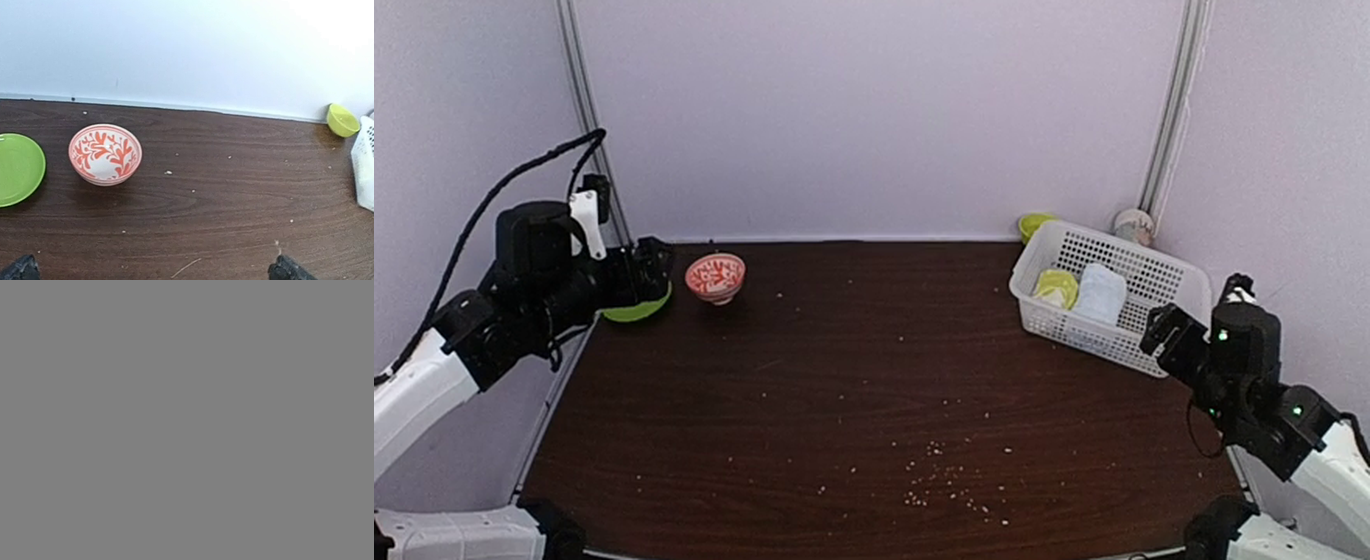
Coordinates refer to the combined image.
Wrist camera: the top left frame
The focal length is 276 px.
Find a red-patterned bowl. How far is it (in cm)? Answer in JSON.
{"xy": [105, 154], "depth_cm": 47.4}
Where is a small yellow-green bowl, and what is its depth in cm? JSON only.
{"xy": [343, 120], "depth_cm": 68.3}
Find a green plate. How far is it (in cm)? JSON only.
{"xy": [3, 169], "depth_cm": 42.5}
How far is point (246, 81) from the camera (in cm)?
61.6
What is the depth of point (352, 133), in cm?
63.7
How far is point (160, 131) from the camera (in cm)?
56.4
